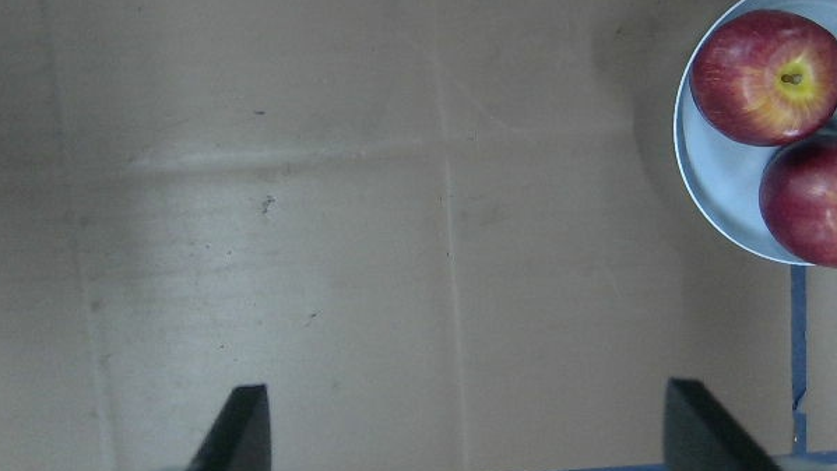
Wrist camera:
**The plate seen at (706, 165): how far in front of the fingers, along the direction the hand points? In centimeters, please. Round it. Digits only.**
26

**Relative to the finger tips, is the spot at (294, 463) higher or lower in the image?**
lower

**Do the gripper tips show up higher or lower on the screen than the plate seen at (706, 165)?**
lower

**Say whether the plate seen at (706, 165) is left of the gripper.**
no

